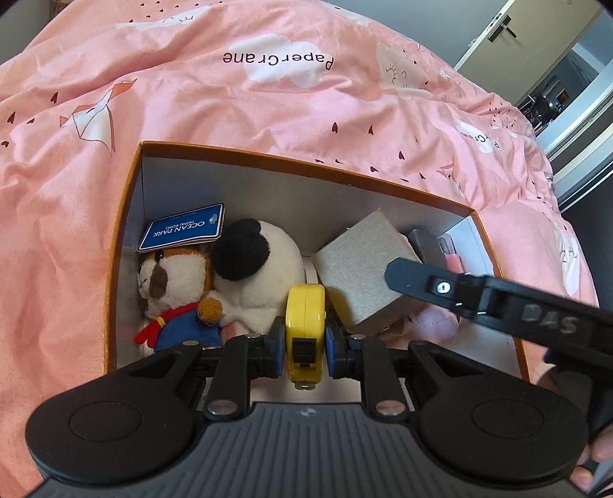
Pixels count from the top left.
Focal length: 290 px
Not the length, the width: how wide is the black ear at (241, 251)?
About 3.6 centimeters.
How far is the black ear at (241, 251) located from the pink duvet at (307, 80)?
Just about 34.8 centimeters.
